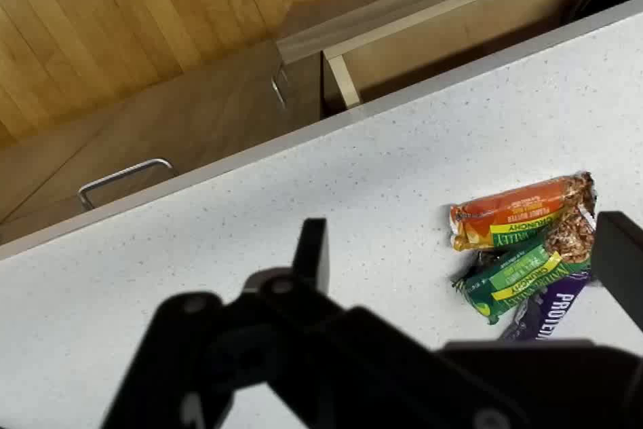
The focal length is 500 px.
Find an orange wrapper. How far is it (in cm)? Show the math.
Location: (500, 219)
Edge pixels: (453, 232), (594, 195)
Apparent span = sqrt((594 - 453)^2 + (232 - 195)^2) = 146 px
Real span: about 12.0 cm
Distance from the camera = focal length * real span / apparent span = 500 * 12.0 / 146 = 41.1 cm
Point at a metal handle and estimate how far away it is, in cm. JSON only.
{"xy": [157, 161], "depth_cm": 51.1}
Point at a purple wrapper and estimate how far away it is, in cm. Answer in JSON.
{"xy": [540, 314], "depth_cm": 45.2}
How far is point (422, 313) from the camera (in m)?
0.48
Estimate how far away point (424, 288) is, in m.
0.47
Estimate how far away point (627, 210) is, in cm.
44.5
